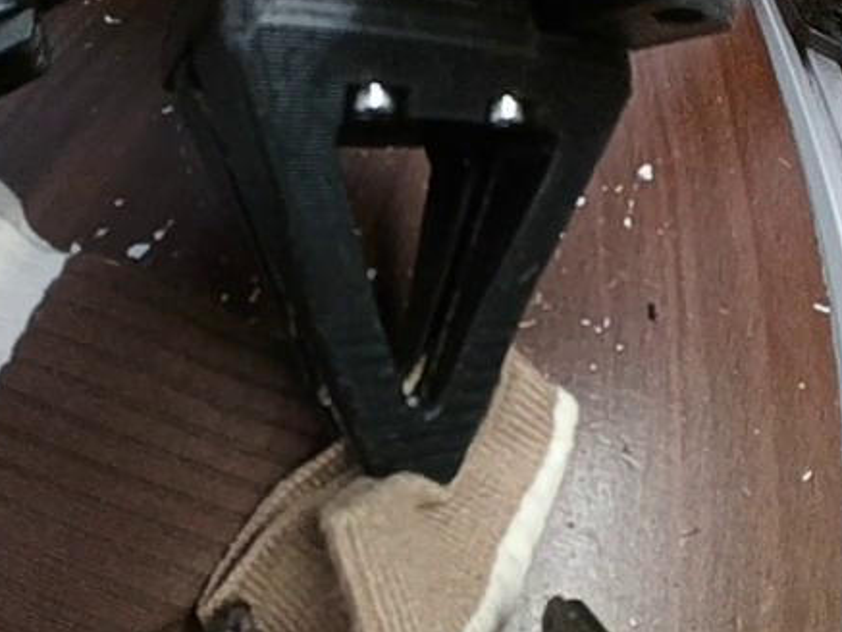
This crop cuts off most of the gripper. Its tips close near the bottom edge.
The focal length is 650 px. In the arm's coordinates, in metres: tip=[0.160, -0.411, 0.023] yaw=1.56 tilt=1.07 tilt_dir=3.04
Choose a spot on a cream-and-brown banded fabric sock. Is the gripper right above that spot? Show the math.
Cream-and-brown banded fabric sock: at (413, 561)
Where the gripper would land: (401, 630)
Error right in the picture ≈ 0.001 m
Error up in the picture ≈ 0.010 m
Picture right, in the arm's axes = (cos(yaw), sin(yaw)) = (cos(1.56), sin(1.56)) = (0.011, 1.000)
Picture up, in the arm's axes = (-sin(yaw), cos(yaw)) = (-1.000, 0.011)
Move = error right × picture right + error up × picture up = 0.001 × (0.011, 1.000) + 0.010 × (-1.000, 0.011) = (-0.010, 0.001) m
New position = tip + move = (0.160, -0.411) + (-0.010, 0.001) = (0.150, -0.410) m
Distance to move = √((-0.010)² + 0.001²) = 0.010 m
Lined up (within 0.02 m)? 0.010 < 0.02, so yes
